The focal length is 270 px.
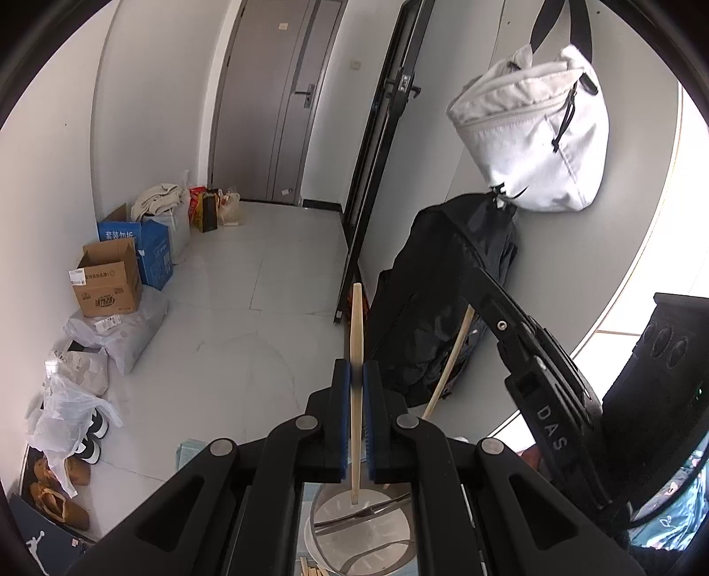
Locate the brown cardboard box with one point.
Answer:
(109, 288)

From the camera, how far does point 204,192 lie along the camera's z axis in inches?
57.86

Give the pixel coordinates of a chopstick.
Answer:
(356, 399)

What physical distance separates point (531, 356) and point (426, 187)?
2.725 feet

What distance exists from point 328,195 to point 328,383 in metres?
1.82

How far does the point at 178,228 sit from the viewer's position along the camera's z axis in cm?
114.8

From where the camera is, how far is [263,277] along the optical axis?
4.417ft

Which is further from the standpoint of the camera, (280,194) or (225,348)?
(280,194)

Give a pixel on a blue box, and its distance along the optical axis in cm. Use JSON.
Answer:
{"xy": [156, 255], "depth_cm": 96.0}

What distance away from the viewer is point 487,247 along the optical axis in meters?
0.39

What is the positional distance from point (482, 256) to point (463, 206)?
0.11m

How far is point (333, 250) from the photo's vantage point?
174.9 centimetres

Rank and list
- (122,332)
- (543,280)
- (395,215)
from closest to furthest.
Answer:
(543,280)
(122,332)
(395,215)

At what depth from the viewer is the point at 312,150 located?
6.574 ft

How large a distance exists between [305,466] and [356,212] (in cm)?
206.5

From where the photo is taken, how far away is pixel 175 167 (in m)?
1.41

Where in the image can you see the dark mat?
[36, 543]

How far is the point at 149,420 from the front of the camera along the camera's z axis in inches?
24.35

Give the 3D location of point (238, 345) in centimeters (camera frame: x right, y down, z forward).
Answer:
(-44.1, 16.4, 97.1)

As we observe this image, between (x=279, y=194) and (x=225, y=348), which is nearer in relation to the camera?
(x=225, y=348)

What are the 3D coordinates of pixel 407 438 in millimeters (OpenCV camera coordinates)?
(16, 41, 74)
